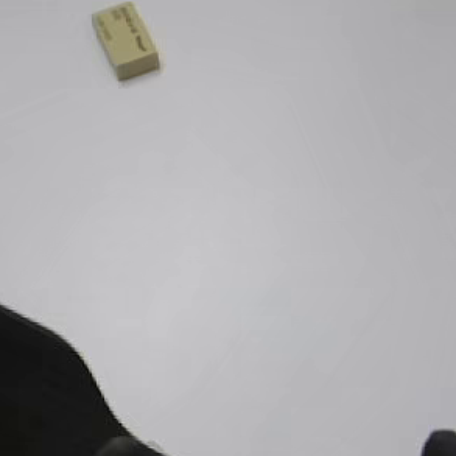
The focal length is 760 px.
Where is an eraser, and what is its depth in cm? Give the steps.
Position in the image: (123, 35)
Endpoints: (104, 51), (147, 31)
Apparent size = √((147 − 104)² + (51 − 31)²) = 47 px
Physical size ≈ 2.2 cm
Distance from the camera = focal length × physical size / apparent size = 760 × 2.2 / 47 = 35.6 cm
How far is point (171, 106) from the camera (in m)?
0.357
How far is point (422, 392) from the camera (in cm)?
31.9
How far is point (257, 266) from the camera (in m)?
0.334
